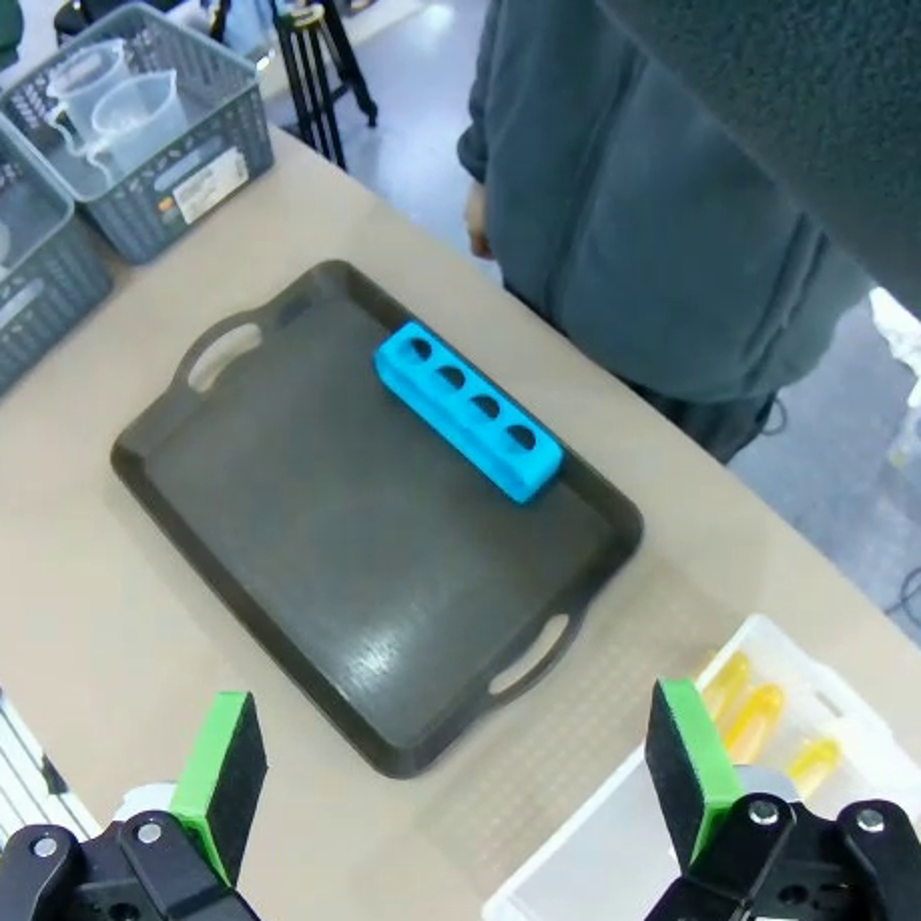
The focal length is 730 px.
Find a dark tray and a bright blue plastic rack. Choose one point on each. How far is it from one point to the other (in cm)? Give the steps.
Dark tray: pixel (384, 570), depth ≈ 58.3 cm
Bright blue plastic rack: pixel (458, 402), depth ≈ 56.7 cm
Difference in the image plane ≈ 14.6 cm
Depth difference = 58.3 - 56.7 = 1.6 cm
Straight-line distance = √(difference in the image plane² + depth difference²) = √(14.6² + 1.6²) = 14.7 cm
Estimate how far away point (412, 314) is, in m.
0.629
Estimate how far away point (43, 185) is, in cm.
65.6
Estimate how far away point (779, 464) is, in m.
1.528
